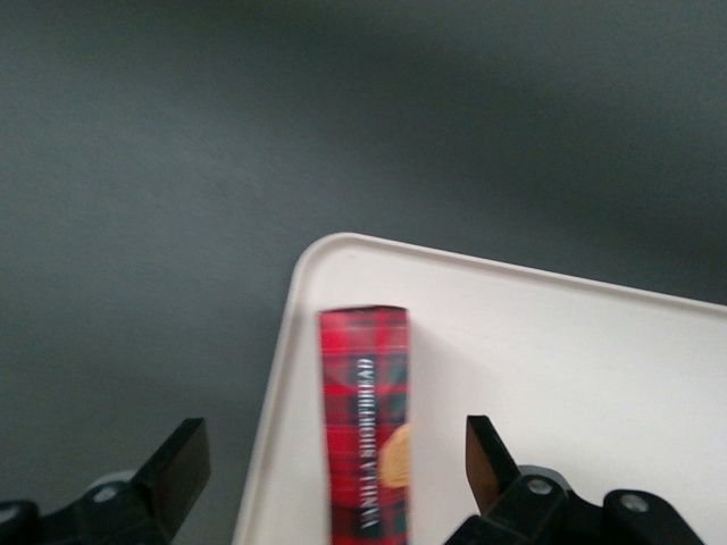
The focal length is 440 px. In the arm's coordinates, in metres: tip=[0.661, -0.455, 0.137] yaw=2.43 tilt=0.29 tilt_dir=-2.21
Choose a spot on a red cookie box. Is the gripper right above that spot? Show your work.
Red cookie box: pixel (365, 427)
Going straight down, the gripper lands at: (340, 406)
Offset right in the picture ≈ 0.011 m
Offset up in the picture ≈ -0.009 m
Picture right, in the arm's axes = (cos(yaw), sin(yaw)) = (cos(2.43), sin(2.43)) = (-0.757, 0.653)
Picture up, in the arm's axes = (-sin(yaw), cos(yaw)) = (-0.653, -0.757)
Move = offset right * picture right + offset up * picture up = 0.011 * (-0.757, 0.653) + (-0.009) * (-0.653, -0.757) = (-0.002, 0.014) m
Target = tip + move = (0.661, -0.455) + (-0.002, 0.014) = (0.659, -0.441) m
Distance to move = sqrt((-0.002)^2 + 0.014^2) = 0.014 m
Lined up (within 0.02 m)? 0.014 < 0.02, so yes
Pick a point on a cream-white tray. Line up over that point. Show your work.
Cream-white tray: pixel (568, 375)
Going straight down, the gripper lands at: (340, 406)
Offset right in the picture ≈ 0.142 m
Offset up in the picture ≈ 0.004 m
Picture right, in the arm's axes = (cos(yaw), sin(yaw)) = (cos(2.43), sin(2.43)) = (-0.757, 0.653)
Picture up, in the arm's axes = (-sin(yaw), cos(yaw)) = (-0.653, -0.757)
Move = offset right * picture right + offset up * picture up = 0.142 * (-0.757, 0.653) + 0.004 * (-0.653, -0.757) = (-0.110, 0.090) m
Target = tip + move = (0.661, -0.455) + (-0.110, 0.090) = (0.551, -0.365) m
Distance to move = sqrt((-0.110)^2 + 0.090^2) = 0.142 m
Lined up before moving (within 0.02 m)? 0.142 >= 0.02, so no
